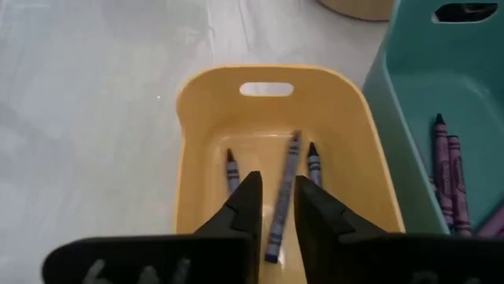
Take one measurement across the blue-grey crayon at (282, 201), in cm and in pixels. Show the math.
Physical span ~ 9.3 cm
Edges: (270, 261), (298, 130)
Apparent span = sqrt((298 - 270)**2 + (261 - 130)**2) = 134 px
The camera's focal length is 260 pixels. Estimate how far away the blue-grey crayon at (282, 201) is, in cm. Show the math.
Distance from the camera = focal length * physical span / apparent span = 260 * 9.3 / 134 = 18.0 cm
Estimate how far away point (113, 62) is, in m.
0.219
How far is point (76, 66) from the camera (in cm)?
21.4
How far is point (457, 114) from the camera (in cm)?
21.6
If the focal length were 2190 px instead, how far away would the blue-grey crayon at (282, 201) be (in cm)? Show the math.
Distance from the camera = focal length * physical span / apparent span = 2190 * 9.3 / 134 = 152.0 cm
